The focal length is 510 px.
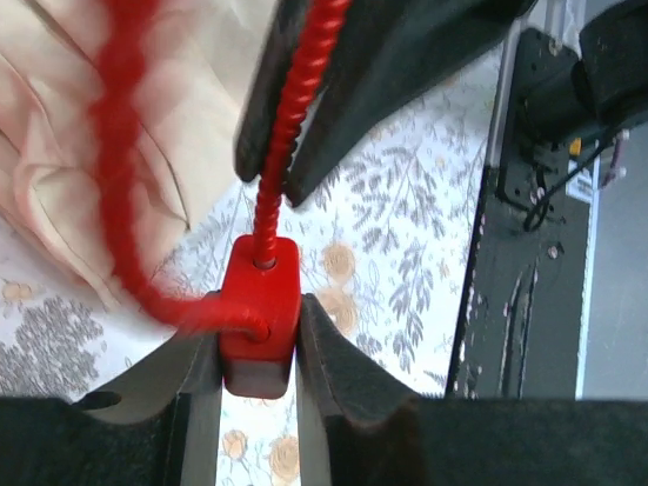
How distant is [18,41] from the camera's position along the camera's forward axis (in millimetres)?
258

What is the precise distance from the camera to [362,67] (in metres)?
0.09

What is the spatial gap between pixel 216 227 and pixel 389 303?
150 millimetres

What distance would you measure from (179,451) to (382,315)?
34.7 cm

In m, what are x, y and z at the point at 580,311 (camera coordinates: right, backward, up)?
(0.231, -0.487, -0.062)

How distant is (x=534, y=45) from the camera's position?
1.754ft

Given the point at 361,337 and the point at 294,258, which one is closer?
the point at 294,258

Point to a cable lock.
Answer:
(260, 314)

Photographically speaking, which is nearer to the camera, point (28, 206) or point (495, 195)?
point (28, 206)

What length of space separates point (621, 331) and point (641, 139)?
0.719ft

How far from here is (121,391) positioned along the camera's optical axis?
2.93 inches

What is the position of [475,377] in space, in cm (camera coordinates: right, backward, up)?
(12.2, -42.8, -10.9)

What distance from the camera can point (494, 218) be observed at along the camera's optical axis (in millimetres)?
470

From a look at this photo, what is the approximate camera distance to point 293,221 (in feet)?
1.28

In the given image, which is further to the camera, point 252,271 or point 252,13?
point 252,13

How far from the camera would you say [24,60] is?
0.26m

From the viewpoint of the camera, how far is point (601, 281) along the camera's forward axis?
50.8cm

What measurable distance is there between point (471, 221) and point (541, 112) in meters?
0.12
